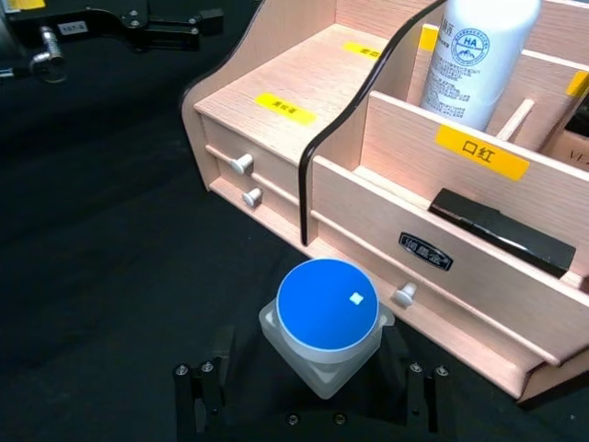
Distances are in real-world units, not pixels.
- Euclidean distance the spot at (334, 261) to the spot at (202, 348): 105 millimeters.
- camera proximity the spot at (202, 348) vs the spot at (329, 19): The spot at (202, 348).
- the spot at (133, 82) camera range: 451 millimeters.
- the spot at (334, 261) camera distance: 205 millimeters.
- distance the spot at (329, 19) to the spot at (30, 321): 343 millimeters.
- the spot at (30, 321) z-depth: 251 millimeters.
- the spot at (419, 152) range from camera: 225 millimeters.
